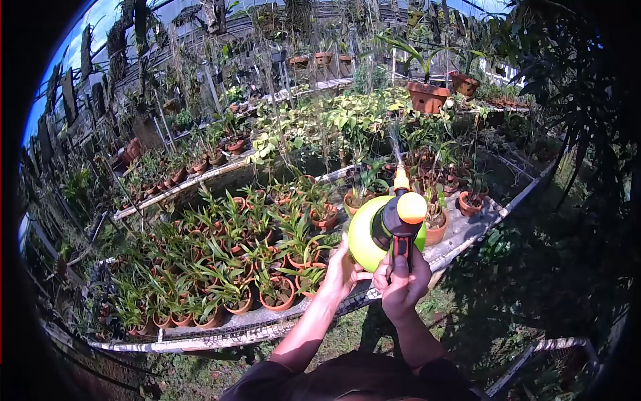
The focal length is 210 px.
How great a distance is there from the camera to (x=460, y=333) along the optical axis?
1.053 m

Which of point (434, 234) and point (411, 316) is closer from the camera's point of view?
point (411, 316)

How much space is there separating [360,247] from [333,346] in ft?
4.082

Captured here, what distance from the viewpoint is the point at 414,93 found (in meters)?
0.620

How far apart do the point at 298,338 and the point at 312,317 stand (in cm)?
6.1

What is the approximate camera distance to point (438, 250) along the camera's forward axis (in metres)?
0.867

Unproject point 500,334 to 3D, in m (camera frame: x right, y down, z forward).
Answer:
(1.242, 0.952, 0.890)

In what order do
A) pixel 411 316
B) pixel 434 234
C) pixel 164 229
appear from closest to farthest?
pixel 411 316 < pixel 434 234 < pixel 164 229

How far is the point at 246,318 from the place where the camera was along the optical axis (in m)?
0.718

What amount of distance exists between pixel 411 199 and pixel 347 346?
4.521ft

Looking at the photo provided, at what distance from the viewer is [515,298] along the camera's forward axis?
102.1 centimetres

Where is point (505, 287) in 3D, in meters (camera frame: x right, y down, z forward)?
(1.432, 0.683, 1.143)

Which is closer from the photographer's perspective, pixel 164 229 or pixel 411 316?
pixel 411 316

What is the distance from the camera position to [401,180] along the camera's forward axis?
0.843 ft

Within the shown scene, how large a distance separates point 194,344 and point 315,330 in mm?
691

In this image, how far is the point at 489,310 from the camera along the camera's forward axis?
1084 mm

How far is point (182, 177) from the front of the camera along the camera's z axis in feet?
4.994

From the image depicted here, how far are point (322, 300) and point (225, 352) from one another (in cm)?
132.0

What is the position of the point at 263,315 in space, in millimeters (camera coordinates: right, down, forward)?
(-286, 457, 729)

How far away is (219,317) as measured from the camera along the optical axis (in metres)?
0.662

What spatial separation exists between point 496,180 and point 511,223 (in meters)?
0.428

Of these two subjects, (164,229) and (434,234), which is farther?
(164,229)

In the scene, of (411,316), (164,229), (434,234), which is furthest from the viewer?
(164,229)
